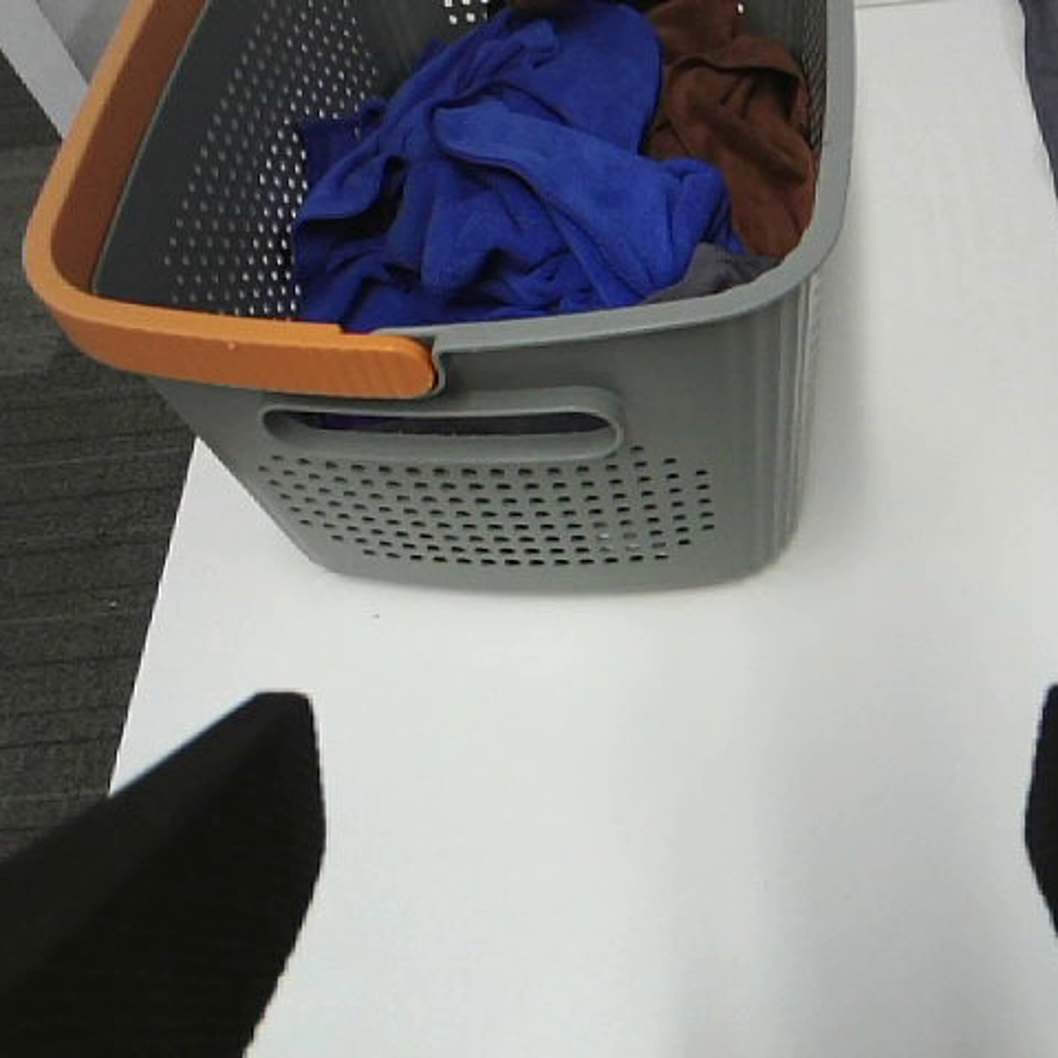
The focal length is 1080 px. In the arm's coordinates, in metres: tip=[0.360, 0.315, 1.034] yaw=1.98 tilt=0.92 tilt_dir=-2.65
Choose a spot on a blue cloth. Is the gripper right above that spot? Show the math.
Blue cloth: pixel (505, 166)
Going straight down, the gripper lands at: (750, 1034)
Error right in the picture ≈ -0.094 m
Error up in the picture ≈ 0.335 m
Picture right, in the arm's axes = (cos(yaw), sin(yaw)) = (cos(1.98), sin(1.98)) = (-0.398, 0.917)
Picture up, in the arm's axes = (-sin(yaw), cos(yaw)) = (-0.917, -0.398)
Move = error right × picture right + error up × picture up = -0.094 × (-0.398, 0.917) + 0.335 × (-0.917, -0.398) = (-0.270, -0.220) m
Target = tip + move = (0.360, 0.315) + (-0.270, -0.220) = (0.090, 0.095) m
Distance to move = √((-0.270)² + (-0.220)²) = 0.348 m
Lined up (within 0.02 m)? 0.348 ≥ 0.02, so no
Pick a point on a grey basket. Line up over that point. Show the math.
Grey basket: pixel (549, 472)
Going straight down, the gripper lands at: (750, 1034)
Error right in the picture ≈ -0.063 m
Error up in the picture ≈ 0.169 m
Picture right, in the arm's axes = (cos(yaw), sin(yaw)) = (cos(1.98), sin(1.98)) = (-0.398, 0.917)
Picture up, in the arm's axes = (-sin(yaw), cos(yaw)) = (-0.917, -0.398)
Move = error right × picture right + error up × picture up = -0.063 × (-0.398, 0.917) + 0.169 × (-0.917, -0.398) = (-0.130, -0.125) m
Target = tip + move = (0.360, 0.315) + (-0.130, -0.125) = (0.230, 0.190) m
Distance to move = √((-0.130)² + (-0.125)²) = 0.180 m
Lined up already (within 0.02 m)? 0.180 ≥ 0.02, so no
